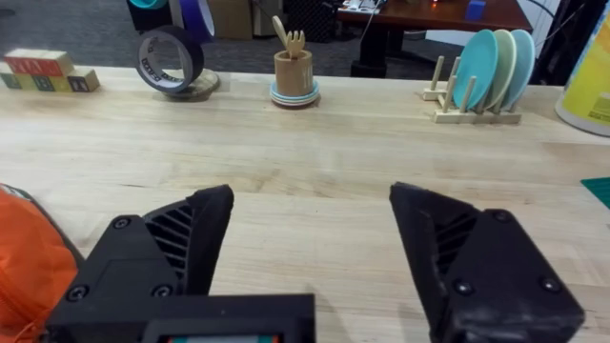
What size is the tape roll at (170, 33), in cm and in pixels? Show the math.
True size ≈ 10.1 cm
Edges: (145, 81), (190, 36)
Size in the image = √((190 - 145)² + (81 - 36)²) = 64 px
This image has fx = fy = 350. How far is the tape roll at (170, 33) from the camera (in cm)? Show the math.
Distance = focal length · true size / size in the image = 350 · 10.1 / 64 = 55.2 cm
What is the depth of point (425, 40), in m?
3.12
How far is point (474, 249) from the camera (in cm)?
12.3
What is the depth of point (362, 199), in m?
0.40
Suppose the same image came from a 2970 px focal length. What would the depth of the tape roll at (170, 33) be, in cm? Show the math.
Distance = focal length · true size / size in the image = 2970 · 10.1 / 64 = 468.7 cm
